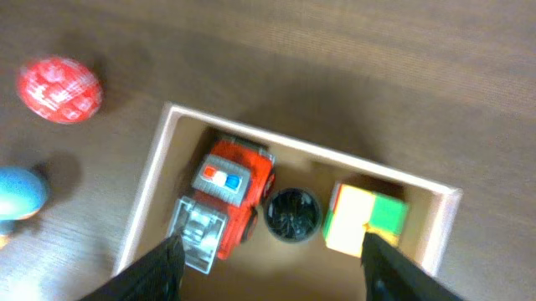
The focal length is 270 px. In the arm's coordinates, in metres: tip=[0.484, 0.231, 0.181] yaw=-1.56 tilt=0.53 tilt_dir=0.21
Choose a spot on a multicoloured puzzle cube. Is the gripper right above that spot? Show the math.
Multicoloured puzzle cube: pixel (365, 211)
Going straight down, the gripper lands at: (286, 203)
Gap right in the image ≈ 0.064 m
Gap up in the image ≈ -0.003 m
Image right, in the arm's axes = (cos(yaw), sin(yaw)) = (cos(-1.56), sin(-1.56)) = (0.011, -1.000)
Image up, in the arm's axes = (-sin(yaw), cos(yaw)) = (1.000, 0.011)
Move = gap right × image right + gap up × image up = 0.064 × (0.011, -1.000) + (-0.003) × (1.000, 0.011) = (-0.002, -0.064) m
Target = tip + move = (0.484, 0.231) + (-0.002, -0.064) = (0.482, 0.167) m
Length of the move = √((-0.002)² + (-0.064)²) = 0.064 m
Lined up (within 0.02 m)? 0.064 ≥ 0.02, so no
